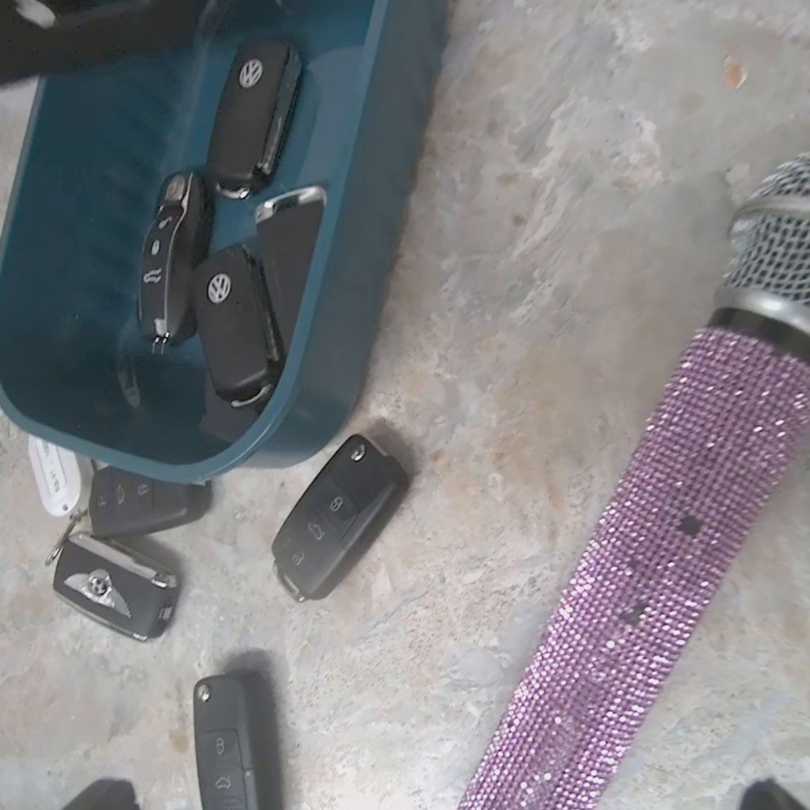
1. Looking at the picture, what's the actual width of the car key seen at <355, 492>? In cm, please.
3.5 cm
2. distance from camera to the car key seen at <355, 492>? In cm, please.
24.9 cm
3. What would the car key seen at <355, 492> measure tip to tip? In cm, please.
6.9 cm
